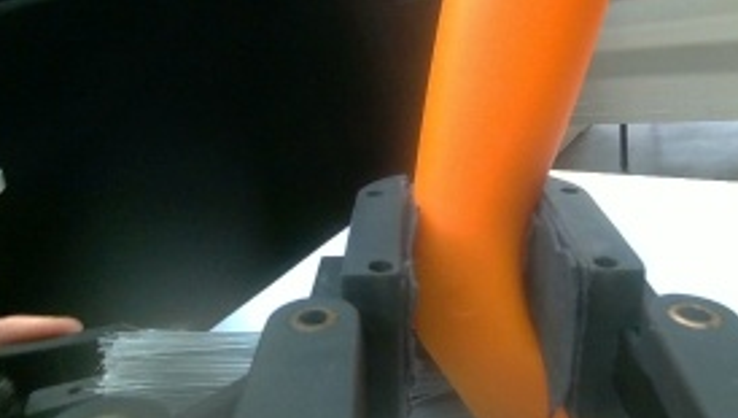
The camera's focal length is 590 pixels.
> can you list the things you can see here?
there's a dark gripper, a smooth orange bent object, some pale bristles, a fingertip, a white surface and a big black area.
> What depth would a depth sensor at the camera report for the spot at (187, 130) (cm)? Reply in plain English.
The spot at (187, 130) appears at a camera distance of 125.0 cm.
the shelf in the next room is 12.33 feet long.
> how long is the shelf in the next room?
it's 12.33 feet long.
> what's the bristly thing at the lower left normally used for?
it looks like a brush, which is normally used for sweeping or scrubbing.
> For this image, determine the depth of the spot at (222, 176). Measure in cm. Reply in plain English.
Relative to the camera, the spot at (222, 176) sits at a depth of 130.6 cm.
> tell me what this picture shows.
it's a close-up of a dark gripper's jaws around a smooth orange object, with pale bristles off to the left and a white surface behind.
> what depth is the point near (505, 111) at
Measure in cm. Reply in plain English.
The camera is separated from the point near (505, 111) by 8.0 cm.
